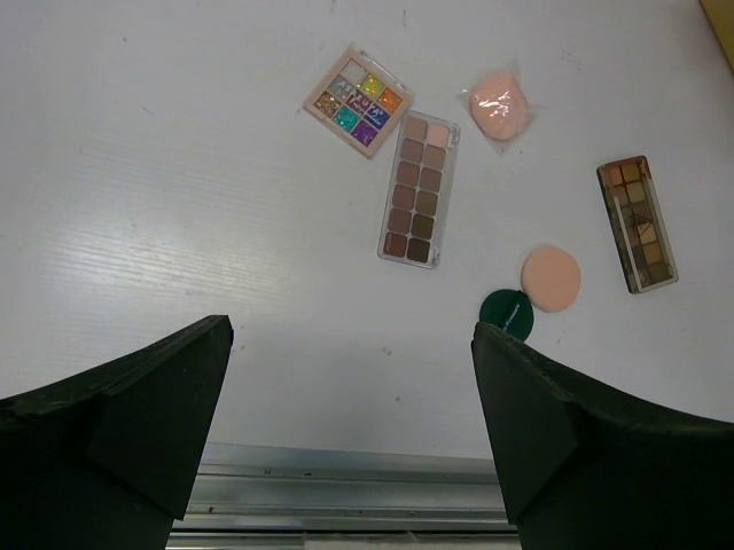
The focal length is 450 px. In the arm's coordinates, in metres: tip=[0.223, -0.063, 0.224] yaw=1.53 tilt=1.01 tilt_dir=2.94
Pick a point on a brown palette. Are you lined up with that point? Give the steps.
Brown palette: at (427, 149)
Spot straight below the gripper: (290, 328)
Offset right in the image ≈ 0.112 m
Offset up in the image ≈ 0.157 m
Image right, in the arm's axes = (cos(yaw), sin(yaw)) = (cos(1.53), sin(1.53)) = (0.041, 0.999)
Image up, in the arm's axes = (-sin(yaw), cos(yaw)) = (-0.999, 0.041)
Move = offset right · image right + offset up · image up = 0.112 · (0.041, 0.999) + 0.157 · (-0.999, 0.041) = (-0.152, 0.118) m
Goal = tip + move = (0.223, -0.063) + (-0.152, 0.118) = (0.071, 0.055) m
Distance to move = √((-0.152)² + 0.118²) = 0.192 m
Lined up (within 0.02 m)? 0.192 ≥ 0.02, so no
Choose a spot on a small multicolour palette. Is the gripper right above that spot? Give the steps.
Small multicolour palette: at (360, 102)
Spot straight below the gripper: (290, 328)
Offset right in the image ≈ 0.051 m
Offset up in the image ≈ 0.190 m
Image right, in the arm's axes = (cos(yaw), sin(yaw)) = (cos(1.53), sin(1.53)) = (0.041, 0.999)
Image up, in the arm's axes = (-sin(yaw), cos(yaw)) = (-0.999, 0.041)
Move = offset right · image right + offset up · image up = 0.051 · (0.041, 0.999) + 0.190 · (-0.999, 0.041) = (-0.188, 0.059) m
Goal = tip + move = (0.223, -0.063) + (-0.188, 0.059) = (0.035, -0.004) m
Distance to move = √((-0.188)² + 0.059²) = 0.197 m
Lined up (within 0.02 m)? 0.197 ≥ 0.02, so no
